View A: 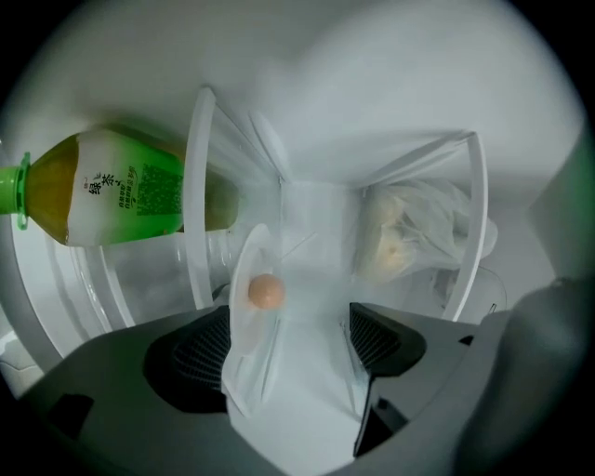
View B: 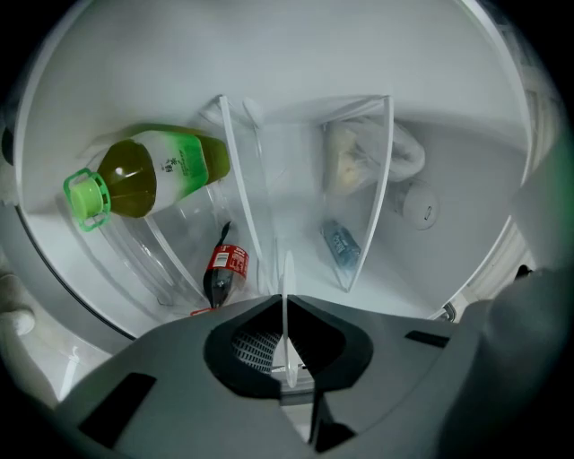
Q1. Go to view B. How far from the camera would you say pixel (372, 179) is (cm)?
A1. 32.4

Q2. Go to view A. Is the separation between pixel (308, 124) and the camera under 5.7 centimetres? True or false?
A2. False

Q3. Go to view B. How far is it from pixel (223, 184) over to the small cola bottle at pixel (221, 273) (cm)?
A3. 29.5

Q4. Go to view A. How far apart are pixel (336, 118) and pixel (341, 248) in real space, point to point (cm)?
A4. 30.1

